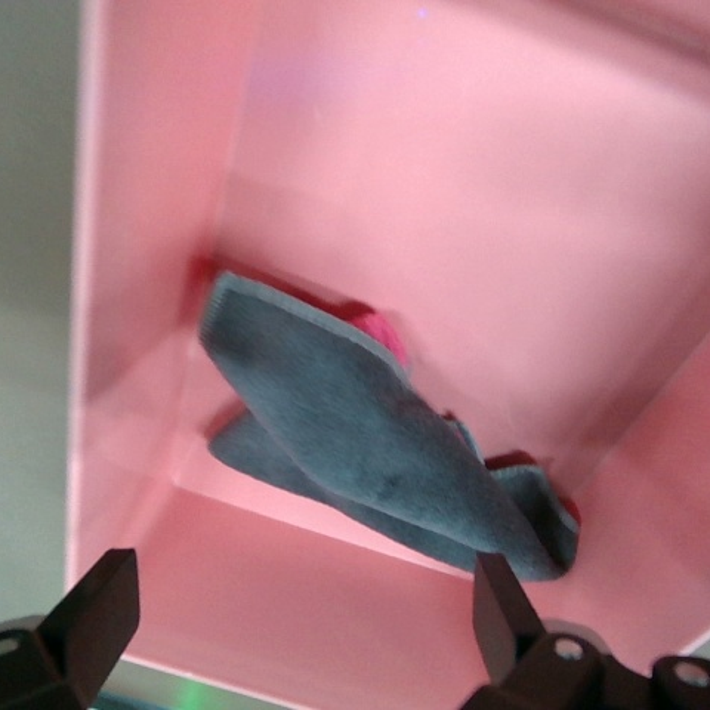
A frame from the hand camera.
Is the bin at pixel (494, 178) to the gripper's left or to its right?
right
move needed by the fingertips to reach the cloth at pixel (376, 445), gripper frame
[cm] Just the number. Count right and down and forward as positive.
2.3, -1.1, 8.8
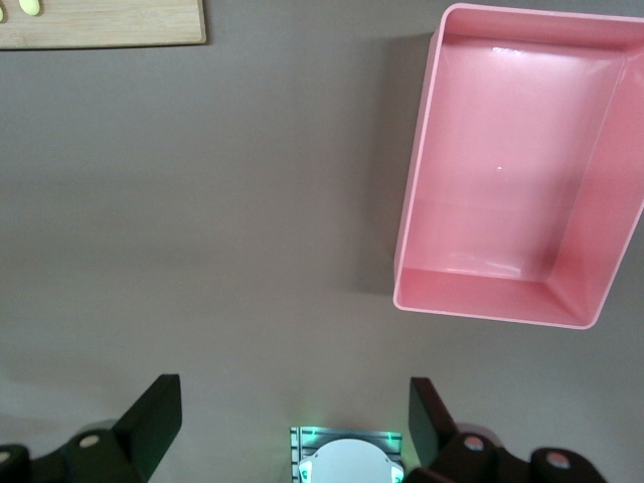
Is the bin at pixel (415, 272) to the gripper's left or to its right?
right
